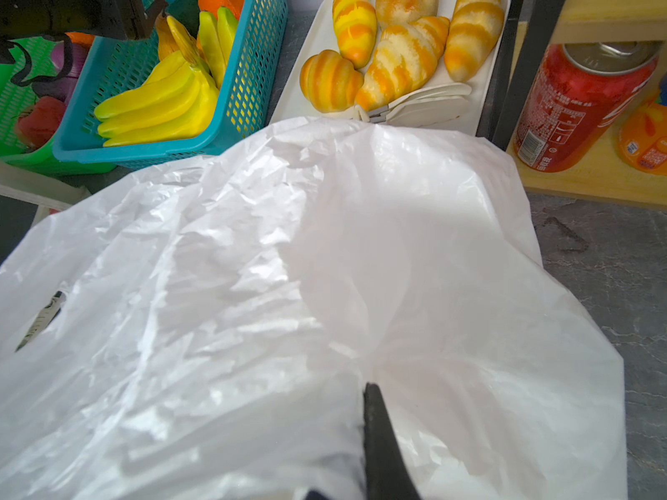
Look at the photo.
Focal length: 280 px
Find the real distance, not the image one, between point (646, 451) and point (370, 87). Give it in inches. Round it.
16 inches

Find the real distance, not the image one, between point (622, 301) and point (107, 136). Give it in inches. Round it.
24 inches

Find the real distance, not the image one, between point (655, 282) and point (613, 170). Give it in inches. Round it.
4 inches

What's the range from the camera to point (622, 301)? Give it in inches. Round it.
9 inches

Depth of point (107, 136) minus depth of point (655, 282)? Give it in inches. Round it.
7 inches

camera distance: point (646, 451) less than point (613, 170)? Answer yes or no.
Yes

Does point (370, 87) sit beyond the 6 inches mark from the camera? Answer yes or no.
Yes

